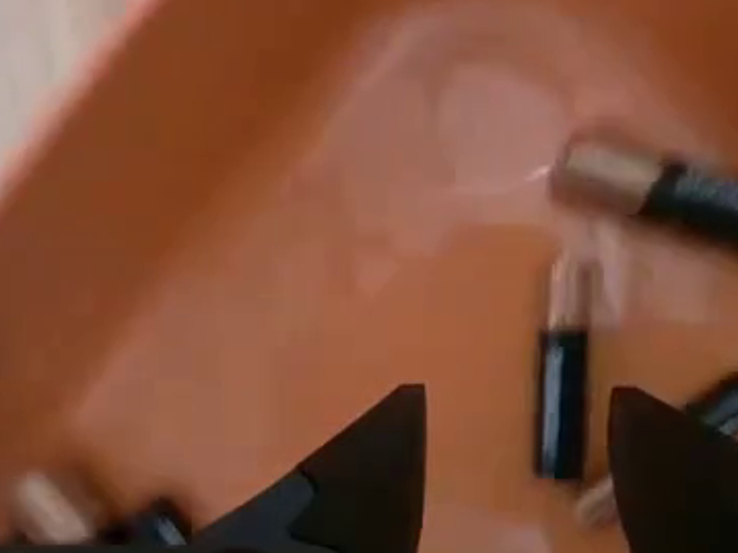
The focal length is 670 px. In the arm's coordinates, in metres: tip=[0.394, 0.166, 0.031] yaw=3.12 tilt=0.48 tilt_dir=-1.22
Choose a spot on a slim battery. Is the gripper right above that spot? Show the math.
Slim battery: pixel (563, 376)
Spot straight below the gripper: (537, 396)
Offset right in the picture ≈ 0.005 m
Offset up in the picture ≈ 0.003 m
Picture right, in the arm's axes = (cos(yaw), sin(yaw)) = (cos(3.12), sin(3.12)) = (-1.000, 0.022)
Picture up, in the arm's axes = (-sin(yaw), cos(yaw)) = (-0.022, -1.000)
Move = offset right * picture right + offset up * picture up = 0.005 * (-1.000, 0.022) + 0.003 * (-0.022, -1.000) = (-0.005, -0.003) m
New position = tip + move = (0.394, 0.166) + (-0.005, -0.003) = (0.389, 0.163) m
Distance to move = sqrt((-0.005)^2 + (-0.003)^2) = 0.006 m
Lined up (within 0.02 m)? 0.006 < 0.02, so yes
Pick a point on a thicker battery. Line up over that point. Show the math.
Thicker battery: pixel (685, 194)
Spot straight below the gripper: (537, 396)
Offset right in the picture ≈ 0.029 m
Offset up in the picture ≈ 0.039 m
Picture right, in the arm's axes = (cos(yaw), sin(yaw)) = (cos(3.12), sin(3.12)) = (-1.000, 0.022)
Picture up, in the arm's axes = (-sin(yaw), cos(yaw)) = (-0.022, -1.000)
Move = offset right * picture right + offset up * picture up = 0.029 * (-1.000, 0.022) + 0.039 * (-0.022, -1.000) = (-0.030, -0.038) m
New position = tip + move = (0.394, 0.166) + (-0.030, -0.038) = (0.364, 0.128) m
Distance to move = sqrt((-0.030)^2 + (-0.038)^2) = 0.048 m
Already lined up (within 0.02 m)? 0.048 >= 0.02, so no
